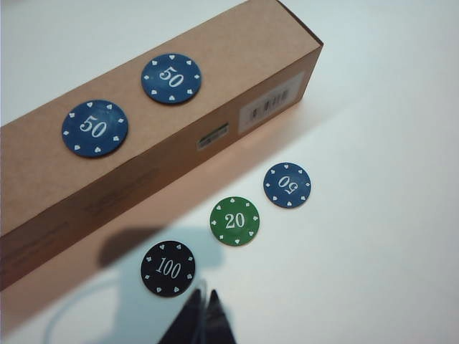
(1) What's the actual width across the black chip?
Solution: About 39 millimetres across.
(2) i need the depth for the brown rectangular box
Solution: I'd estimate 227 millimetres.
